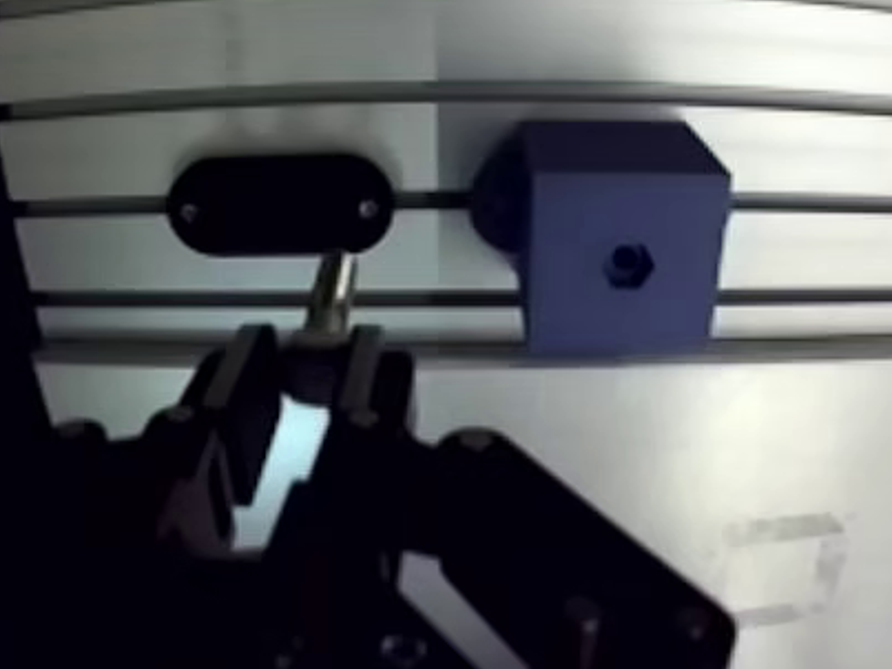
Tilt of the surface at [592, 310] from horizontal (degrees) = 2
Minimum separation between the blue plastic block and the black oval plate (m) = 0.036
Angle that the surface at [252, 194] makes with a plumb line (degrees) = 71
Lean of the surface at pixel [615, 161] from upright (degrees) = 6
